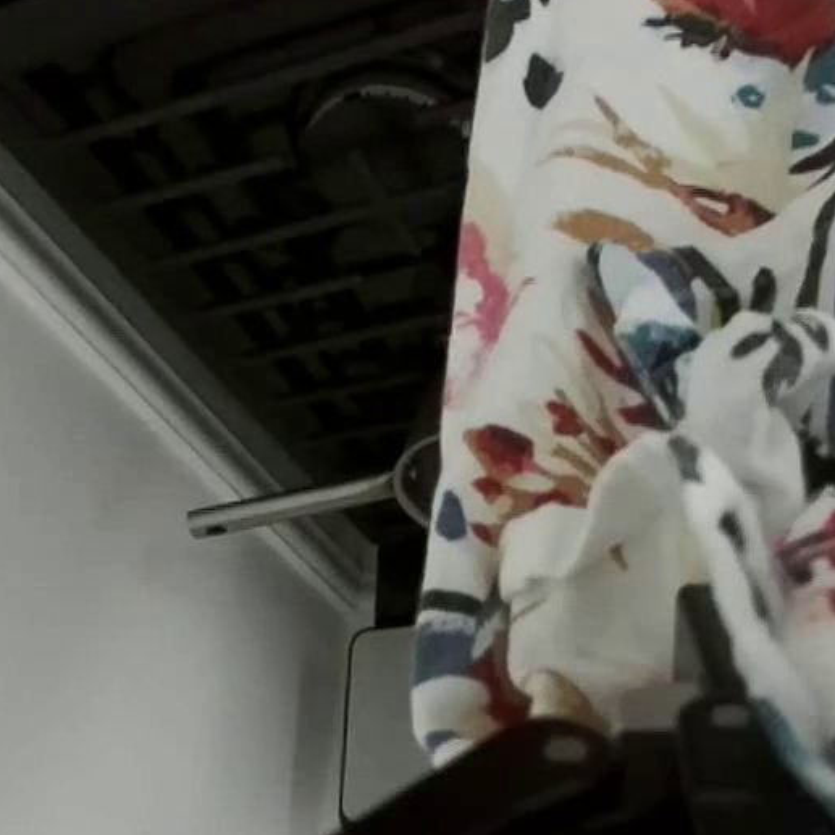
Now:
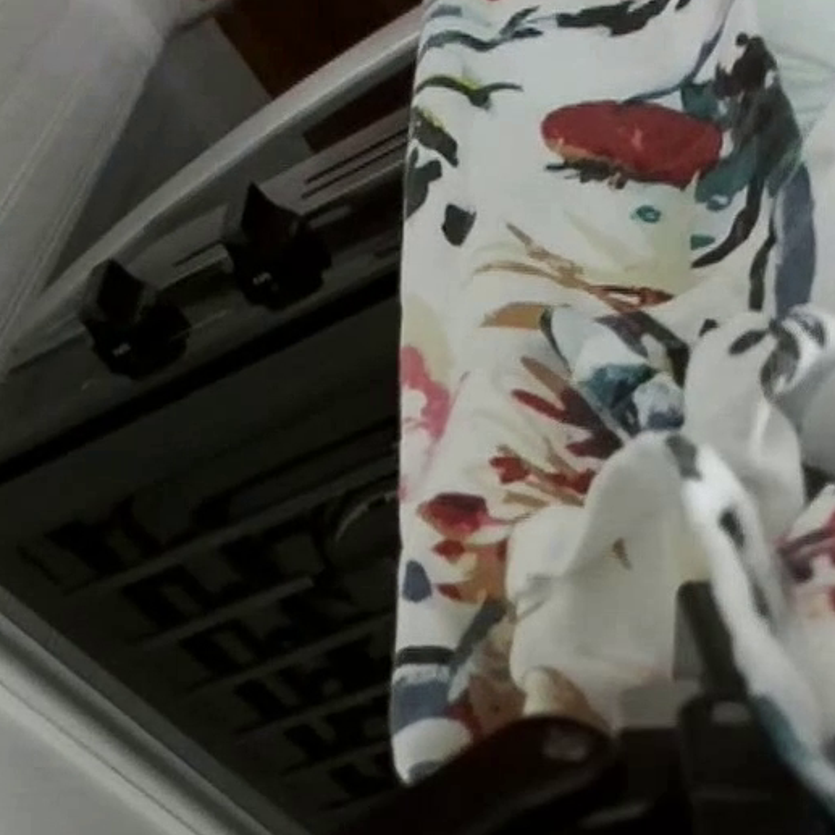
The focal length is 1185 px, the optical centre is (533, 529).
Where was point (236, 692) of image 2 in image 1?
[195, 268]
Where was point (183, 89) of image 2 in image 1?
out of view
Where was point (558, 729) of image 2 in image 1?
on the gripper
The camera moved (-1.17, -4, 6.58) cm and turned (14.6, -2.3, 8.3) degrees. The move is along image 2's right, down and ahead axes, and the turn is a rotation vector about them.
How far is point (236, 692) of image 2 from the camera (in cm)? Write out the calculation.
Match in image 1: (195, 268)
Lens distortion: small
Without the rotation = (195, 268) rotated by (-14.6, 2.3, -8.3) degrees = (240, 621)
Shift in y = 621 − 692 = -71 px
Pixels from centre = 621 − 529 = 92 px
Depth = (focal length × move down − pixels from centre × move ahead) / shift = (1185 × (-4) − 92 × 6.58) / (-71) = (-4740 − 605.36) / (-71) = -5345.36 / (-71) = 75.3 cm
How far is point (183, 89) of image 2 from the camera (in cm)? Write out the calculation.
Match in image 1: out of view, so can't triangulate
Depth ≈ 116.8 cm
